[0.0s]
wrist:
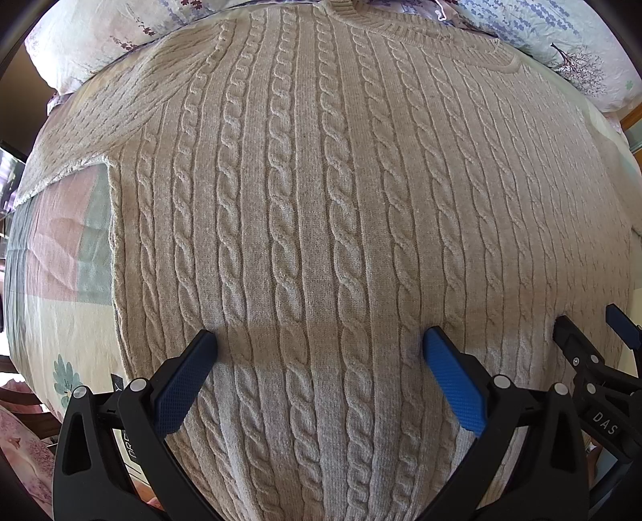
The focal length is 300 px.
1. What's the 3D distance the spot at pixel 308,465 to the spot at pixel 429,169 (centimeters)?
about 15.2 centimetres
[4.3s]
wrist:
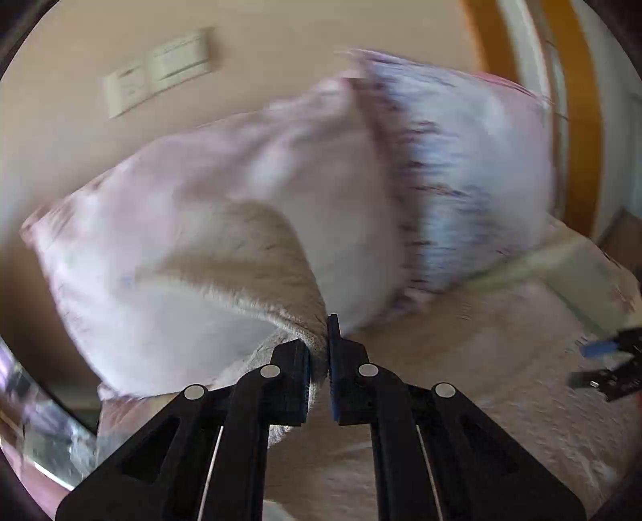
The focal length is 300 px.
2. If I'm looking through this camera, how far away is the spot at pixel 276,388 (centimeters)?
about 7.9 centimetres
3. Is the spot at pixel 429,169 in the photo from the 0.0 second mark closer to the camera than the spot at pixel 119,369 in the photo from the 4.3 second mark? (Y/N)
Y
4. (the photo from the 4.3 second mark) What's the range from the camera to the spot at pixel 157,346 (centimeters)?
about 32.6 centimetres
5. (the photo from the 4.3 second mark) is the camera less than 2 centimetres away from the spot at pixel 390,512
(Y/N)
N
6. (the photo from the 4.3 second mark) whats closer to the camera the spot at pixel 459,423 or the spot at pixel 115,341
the spot at pixel 459,423
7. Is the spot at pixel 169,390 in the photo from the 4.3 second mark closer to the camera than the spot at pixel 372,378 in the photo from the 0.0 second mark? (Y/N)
N
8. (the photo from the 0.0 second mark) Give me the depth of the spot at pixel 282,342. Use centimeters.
about 11.8 centimetres
